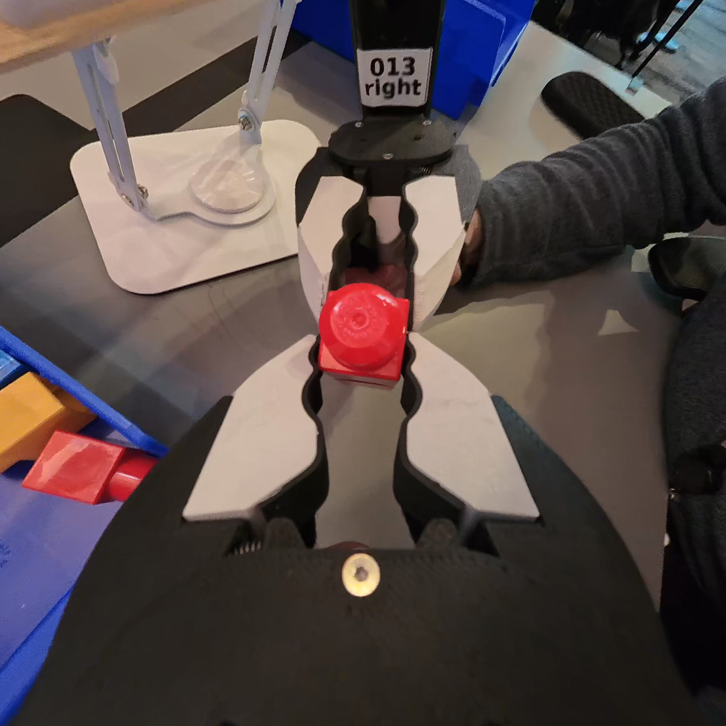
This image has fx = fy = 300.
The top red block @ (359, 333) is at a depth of 9.4 cm.
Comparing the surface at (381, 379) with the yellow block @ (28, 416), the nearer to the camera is the surface at (381, 379).
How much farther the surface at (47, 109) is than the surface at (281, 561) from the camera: 23.1 cm.
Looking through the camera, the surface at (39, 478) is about 16.0 cm away.
